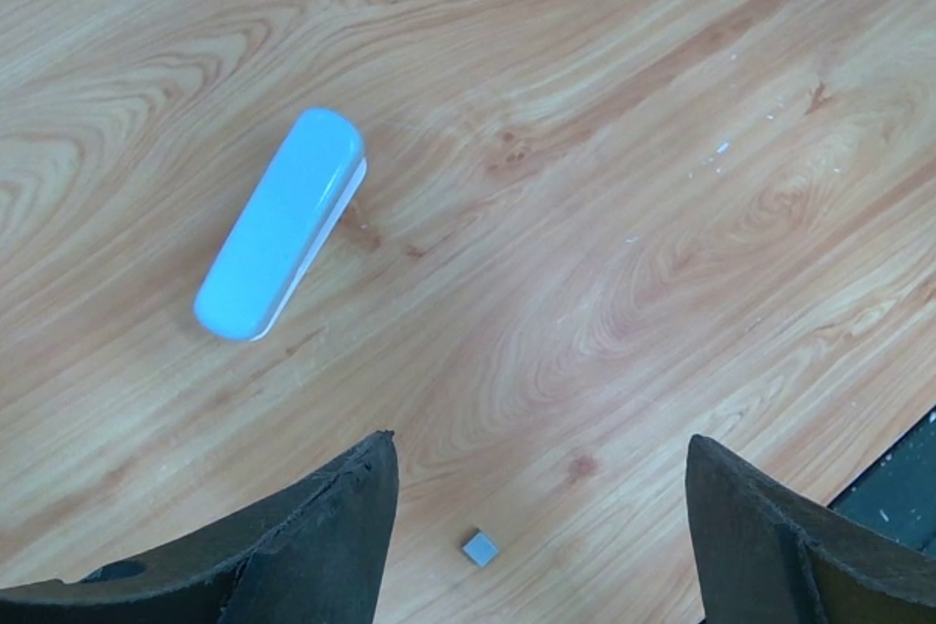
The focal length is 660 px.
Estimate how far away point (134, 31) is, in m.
0.294
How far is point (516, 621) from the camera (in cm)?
34.3
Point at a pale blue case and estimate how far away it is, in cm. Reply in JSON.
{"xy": [280, 224], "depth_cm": 26.7}
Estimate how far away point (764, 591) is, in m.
0.096
